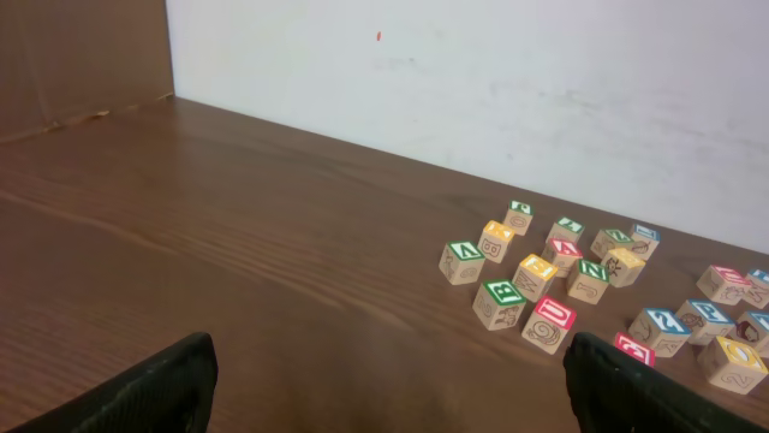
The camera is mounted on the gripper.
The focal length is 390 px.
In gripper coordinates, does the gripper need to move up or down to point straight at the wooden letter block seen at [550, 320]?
down
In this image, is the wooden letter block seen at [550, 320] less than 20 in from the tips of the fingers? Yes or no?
yes
